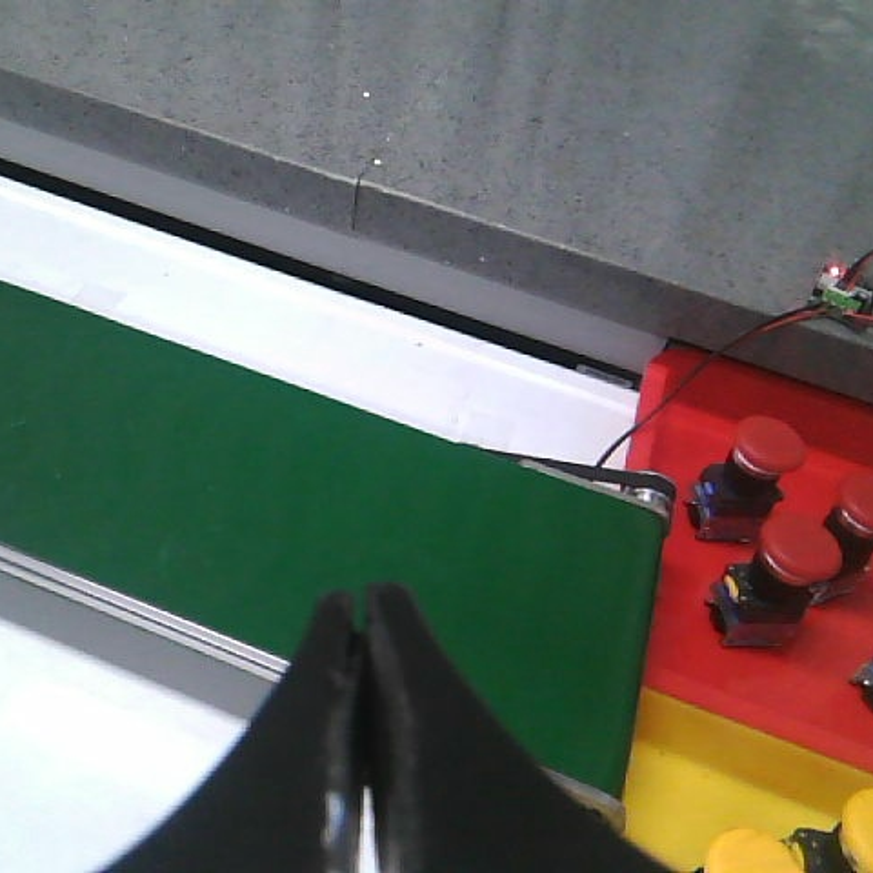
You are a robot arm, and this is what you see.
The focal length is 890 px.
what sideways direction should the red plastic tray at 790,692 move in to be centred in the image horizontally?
left

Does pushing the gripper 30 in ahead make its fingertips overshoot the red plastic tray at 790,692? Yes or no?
yes

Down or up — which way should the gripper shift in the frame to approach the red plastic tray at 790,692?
down

